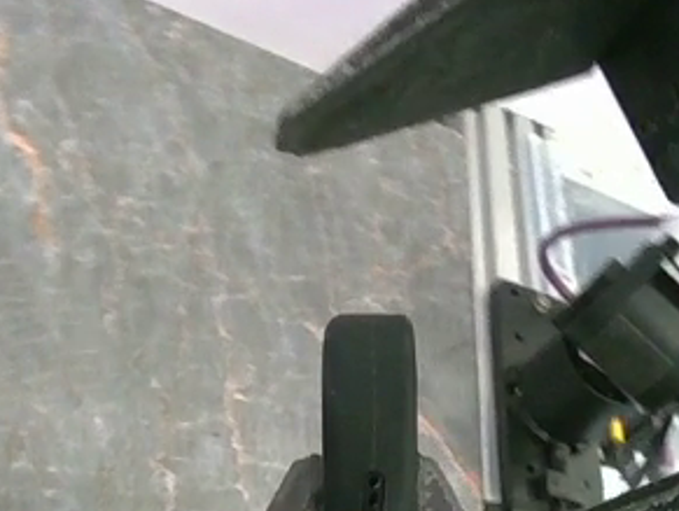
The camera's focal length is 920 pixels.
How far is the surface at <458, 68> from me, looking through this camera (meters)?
Approx. 0.182 m
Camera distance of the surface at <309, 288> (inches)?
Approx. 22.1 in
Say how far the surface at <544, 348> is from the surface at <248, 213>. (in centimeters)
Approx. 20.1 cm
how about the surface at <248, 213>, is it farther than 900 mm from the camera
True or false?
False
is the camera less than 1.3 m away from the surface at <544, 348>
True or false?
True
